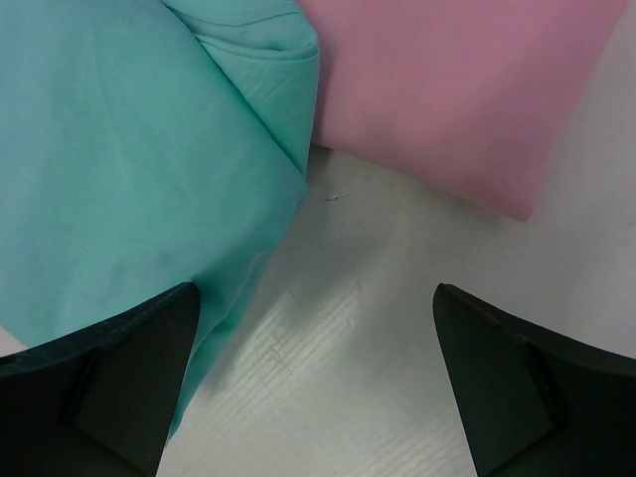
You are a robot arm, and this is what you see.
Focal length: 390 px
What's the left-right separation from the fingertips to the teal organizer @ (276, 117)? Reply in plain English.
I don't see any teal organizer in this image.
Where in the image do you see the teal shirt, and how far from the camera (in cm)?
(129, 170), 16.6 cm
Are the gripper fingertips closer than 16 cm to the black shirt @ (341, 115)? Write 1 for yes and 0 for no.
I don't see a black shirt.
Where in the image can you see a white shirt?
I can't answer that: there isn't a white shirt in the photo.
